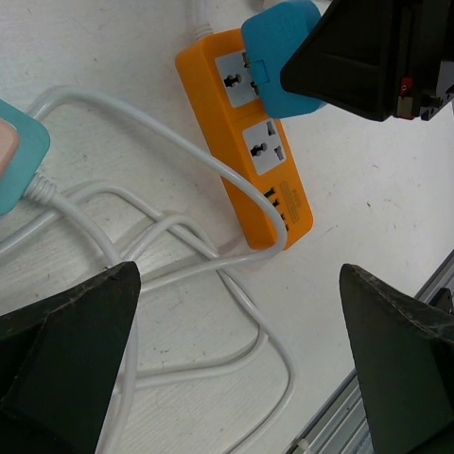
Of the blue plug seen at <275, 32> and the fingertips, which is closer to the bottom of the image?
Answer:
the fingertips
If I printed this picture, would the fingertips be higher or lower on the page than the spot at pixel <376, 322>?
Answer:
higher
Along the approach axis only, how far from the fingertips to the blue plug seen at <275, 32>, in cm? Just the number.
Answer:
14.9
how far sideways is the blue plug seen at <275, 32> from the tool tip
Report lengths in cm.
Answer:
1.9 to the right
